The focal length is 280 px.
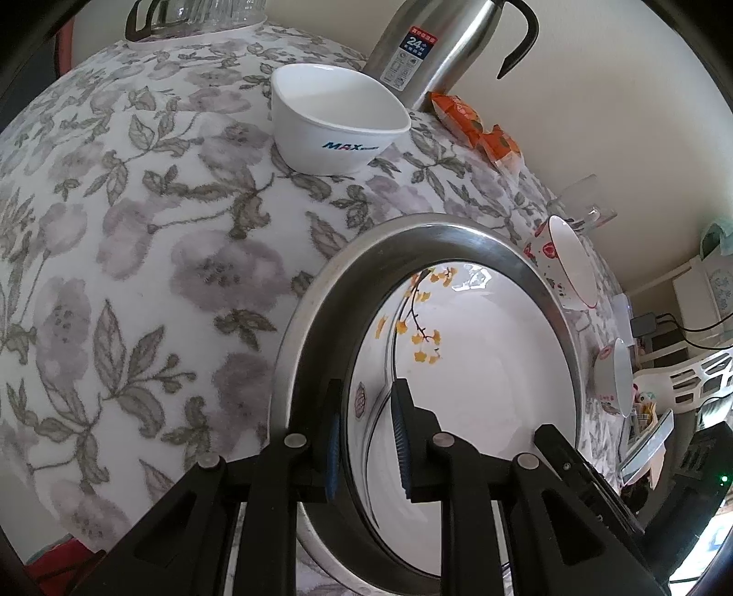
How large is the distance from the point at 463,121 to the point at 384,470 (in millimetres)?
401

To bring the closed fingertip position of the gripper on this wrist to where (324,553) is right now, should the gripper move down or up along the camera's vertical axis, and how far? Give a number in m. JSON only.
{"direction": "down", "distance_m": 0.055}

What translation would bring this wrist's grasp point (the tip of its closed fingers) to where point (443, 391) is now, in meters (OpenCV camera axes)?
(0.046, 0.010, 0.027)

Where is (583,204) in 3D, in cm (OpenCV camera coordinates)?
(34.1, -17.4, 31.7)

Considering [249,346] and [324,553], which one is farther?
[249,346]

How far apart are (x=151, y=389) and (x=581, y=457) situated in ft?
0.862

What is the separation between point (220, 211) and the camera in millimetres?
165

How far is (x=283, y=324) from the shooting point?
0.534 feet

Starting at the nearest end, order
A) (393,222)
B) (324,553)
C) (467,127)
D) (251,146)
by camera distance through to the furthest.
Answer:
1. (324,553)
2. (393,222)
3. (251,146)
4. (467,127)

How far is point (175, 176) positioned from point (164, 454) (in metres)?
0.189

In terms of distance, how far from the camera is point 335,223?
0.651 ft

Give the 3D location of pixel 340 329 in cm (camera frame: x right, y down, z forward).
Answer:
(-1.0, 0.6, 11.6)

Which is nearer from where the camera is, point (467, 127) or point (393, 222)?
point (393, 222)

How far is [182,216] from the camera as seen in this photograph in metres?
0.153

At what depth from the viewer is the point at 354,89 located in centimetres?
19.9

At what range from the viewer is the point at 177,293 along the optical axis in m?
0.141

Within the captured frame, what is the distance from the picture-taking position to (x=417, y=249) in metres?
0.147

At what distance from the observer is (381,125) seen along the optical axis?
0.200m

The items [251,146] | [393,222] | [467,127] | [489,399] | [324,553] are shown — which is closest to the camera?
[324,553]

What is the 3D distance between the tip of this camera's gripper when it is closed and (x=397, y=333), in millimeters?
32

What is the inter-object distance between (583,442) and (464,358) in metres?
0.276

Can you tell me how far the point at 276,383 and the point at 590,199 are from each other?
1.575ft

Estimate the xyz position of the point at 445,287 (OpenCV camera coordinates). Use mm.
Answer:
(46, -16, 157)

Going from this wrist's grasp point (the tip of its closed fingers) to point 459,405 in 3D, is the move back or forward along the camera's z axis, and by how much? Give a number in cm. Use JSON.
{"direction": "forward", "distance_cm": 3.0}

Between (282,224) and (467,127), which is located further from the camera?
(467,127)

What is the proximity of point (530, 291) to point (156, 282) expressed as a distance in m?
0.253

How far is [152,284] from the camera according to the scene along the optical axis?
135mm
